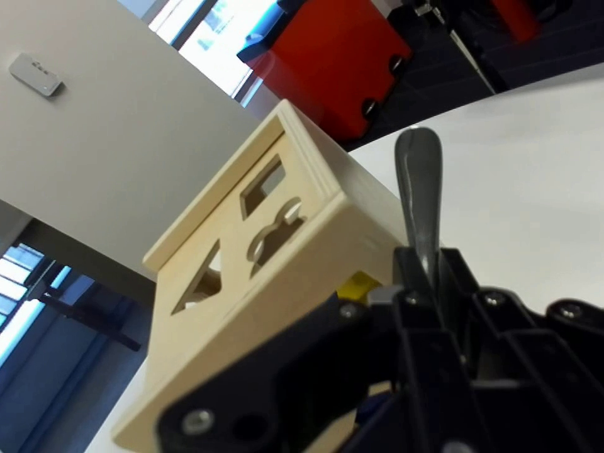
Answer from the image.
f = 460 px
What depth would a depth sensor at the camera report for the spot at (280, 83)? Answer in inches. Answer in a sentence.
The camera is 78.6 inches from the spot at (280, 83).
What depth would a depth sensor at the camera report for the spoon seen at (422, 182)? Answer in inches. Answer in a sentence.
The camera is 6.5 inches from the spoon seen at (422, 182).
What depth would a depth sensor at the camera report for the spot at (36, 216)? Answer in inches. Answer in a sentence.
The camera is 56.0 inches from the spot at (36, 216).
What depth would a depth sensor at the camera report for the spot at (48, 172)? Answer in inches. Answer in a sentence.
The camera is 56.1 inches from the spot at (48, 172).
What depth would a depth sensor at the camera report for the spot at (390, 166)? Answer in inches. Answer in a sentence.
The camera is 16.1 inches from the spot at (390, 166).
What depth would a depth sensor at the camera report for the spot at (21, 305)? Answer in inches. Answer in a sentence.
The camera is 96.1 inches from the spot at (21, 305).
